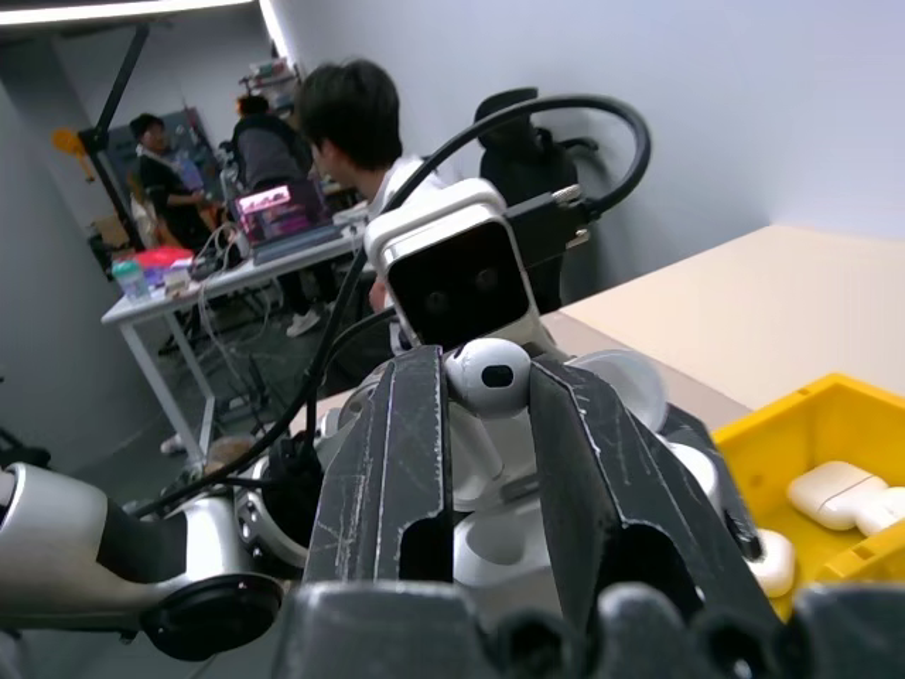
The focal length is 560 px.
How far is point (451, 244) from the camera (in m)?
0.16
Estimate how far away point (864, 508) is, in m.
0.32
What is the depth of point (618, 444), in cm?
6.9
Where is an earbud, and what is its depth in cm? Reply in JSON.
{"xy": [488, 371], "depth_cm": 10.1}
